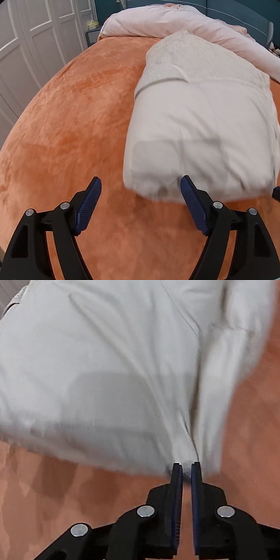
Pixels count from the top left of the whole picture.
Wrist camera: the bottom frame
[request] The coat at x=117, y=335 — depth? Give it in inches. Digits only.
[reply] 4.6
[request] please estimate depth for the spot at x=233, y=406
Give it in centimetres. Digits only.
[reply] 17.2
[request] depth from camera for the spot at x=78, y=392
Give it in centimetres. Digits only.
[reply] 11.4
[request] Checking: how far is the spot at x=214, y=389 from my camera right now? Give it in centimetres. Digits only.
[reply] 11.8
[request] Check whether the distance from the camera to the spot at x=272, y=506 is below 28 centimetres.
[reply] Yes.
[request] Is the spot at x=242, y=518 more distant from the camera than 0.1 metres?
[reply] No.
